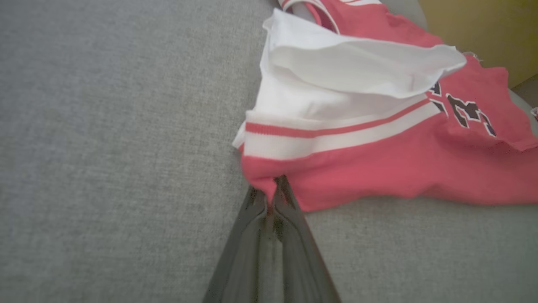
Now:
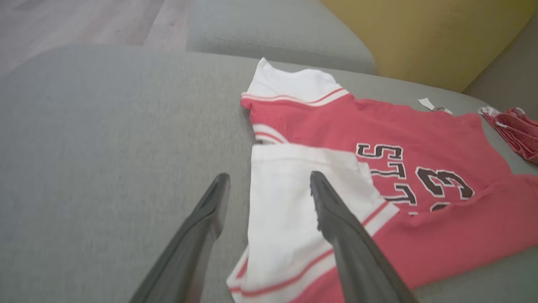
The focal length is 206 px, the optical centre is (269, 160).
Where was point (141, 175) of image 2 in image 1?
[127, 49]
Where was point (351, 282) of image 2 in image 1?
on the gripper
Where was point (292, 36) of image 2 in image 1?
out of view
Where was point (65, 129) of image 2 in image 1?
out of view
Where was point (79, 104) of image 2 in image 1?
out of view
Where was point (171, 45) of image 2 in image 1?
out of view
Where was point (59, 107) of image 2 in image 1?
out of view
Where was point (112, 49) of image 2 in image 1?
out of view
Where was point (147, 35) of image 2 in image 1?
out of view
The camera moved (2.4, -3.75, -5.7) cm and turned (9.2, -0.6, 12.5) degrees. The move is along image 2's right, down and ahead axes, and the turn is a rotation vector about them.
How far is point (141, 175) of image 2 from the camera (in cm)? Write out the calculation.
In image 1: (127, 49)
Lens distortion: small
Corrected for the turn = (127, 49) rotated by (-9.2, 0.6, -12.5) degrees = (122, 119)
Shift in y = 119 - 175 = -56 px
Pixels from centre = 119 - 160 = -41 px
Depth = (focal length * move down - pixels from centre * move ahead) / shift = (206 * (-3.75) - (-41) * (-5.7)) / (-56) = (-772.5 - 233.7) / (-56) = -1006.2 / (-56) = 18.0 cm
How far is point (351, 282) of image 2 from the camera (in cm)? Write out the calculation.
In image 1: it moves with the camera, so can't triangulate
Depth ≈ 6.2 cm
